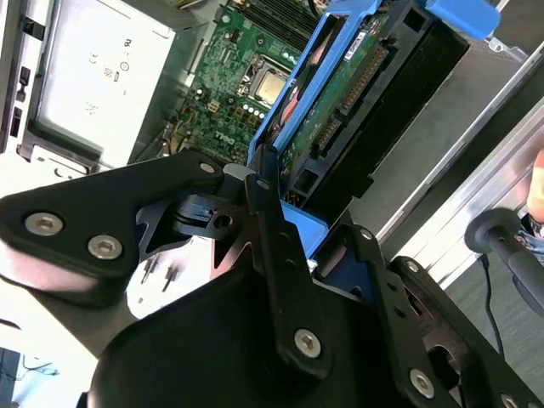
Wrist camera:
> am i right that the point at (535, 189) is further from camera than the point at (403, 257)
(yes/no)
Yes
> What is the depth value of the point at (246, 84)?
Approximately 0.39 m
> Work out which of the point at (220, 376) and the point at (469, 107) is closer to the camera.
The point at (220, 376)
